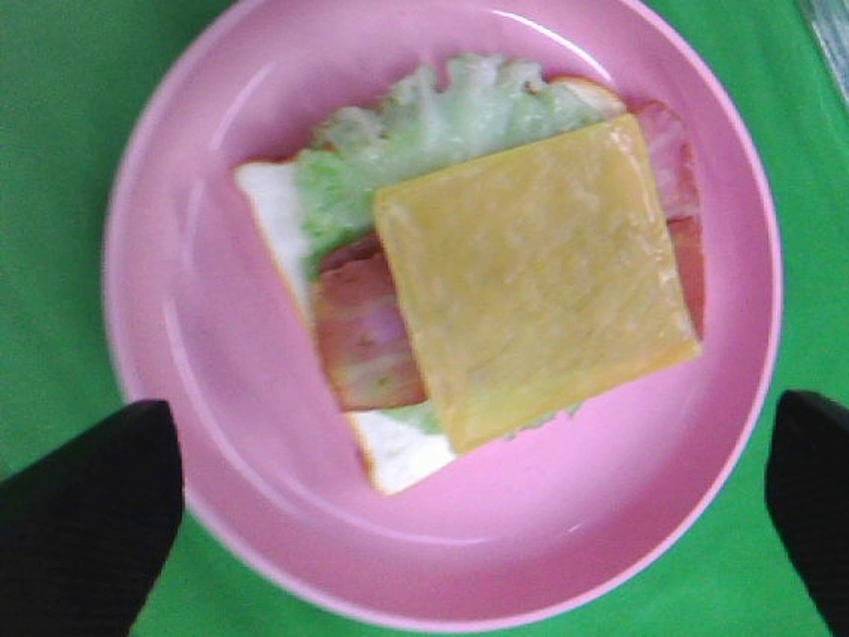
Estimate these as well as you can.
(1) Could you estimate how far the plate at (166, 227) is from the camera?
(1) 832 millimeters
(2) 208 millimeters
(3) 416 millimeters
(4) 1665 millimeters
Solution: (2) 208 millimeters
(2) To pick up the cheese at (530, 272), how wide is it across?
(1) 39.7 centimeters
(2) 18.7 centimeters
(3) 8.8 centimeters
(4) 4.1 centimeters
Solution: (3) 8.8 centimeters
